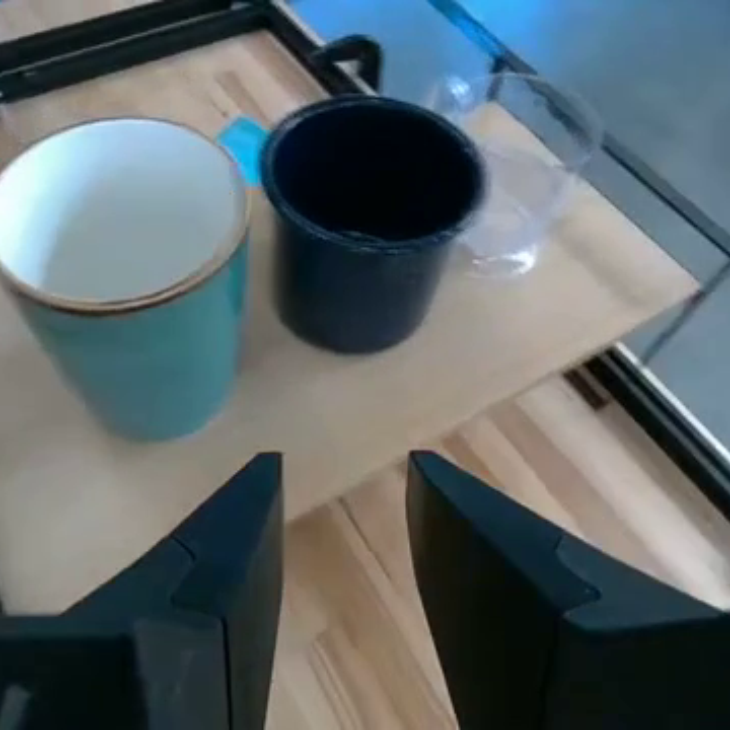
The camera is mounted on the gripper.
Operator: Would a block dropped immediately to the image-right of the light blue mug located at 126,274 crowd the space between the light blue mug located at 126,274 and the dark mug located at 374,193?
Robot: yes
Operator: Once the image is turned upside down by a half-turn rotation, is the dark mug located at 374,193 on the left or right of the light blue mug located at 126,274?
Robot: left
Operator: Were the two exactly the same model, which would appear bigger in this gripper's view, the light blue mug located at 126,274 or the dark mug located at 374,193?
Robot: the light blue mug
